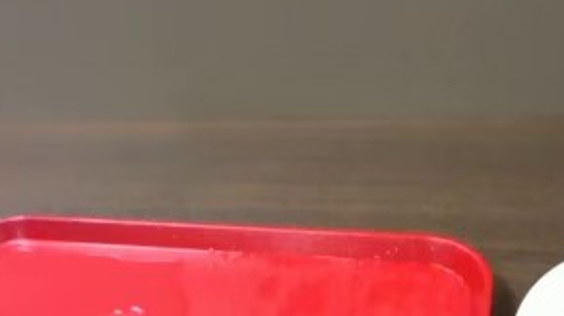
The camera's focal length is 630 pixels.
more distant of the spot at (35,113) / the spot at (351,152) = the spot at (35,113)
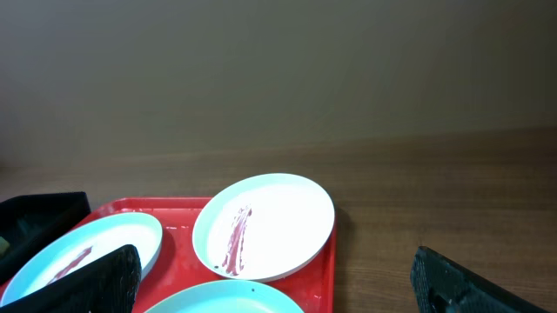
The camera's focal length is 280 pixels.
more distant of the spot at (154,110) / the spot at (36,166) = the spot at (36,166)
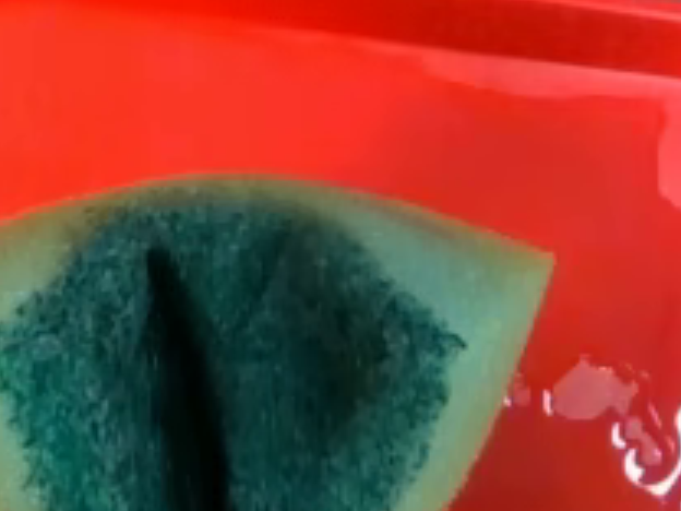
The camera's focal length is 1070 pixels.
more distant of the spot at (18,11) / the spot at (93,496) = the spot at (18,11)
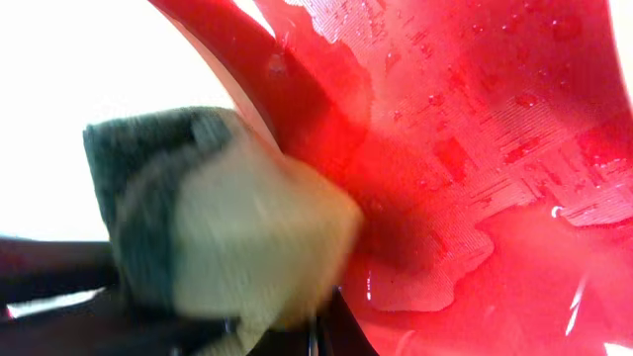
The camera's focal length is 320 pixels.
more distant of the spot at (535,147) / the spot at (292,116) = the spot at (292,116)
